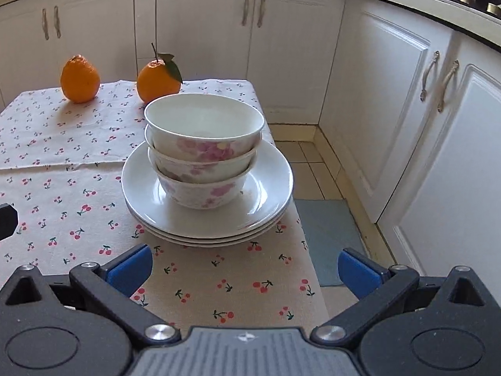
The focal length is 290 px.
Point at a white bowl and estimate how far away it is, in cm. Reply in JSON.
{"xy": [198, 196], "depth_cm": 26.3}
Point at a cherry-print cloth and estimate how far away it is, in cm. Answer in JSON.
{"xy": [52, 158], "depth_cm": 36.4}
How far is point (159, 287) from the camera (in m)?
0.24
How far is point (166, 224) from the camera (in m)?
0.28
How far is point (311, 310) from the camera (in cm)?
24.2
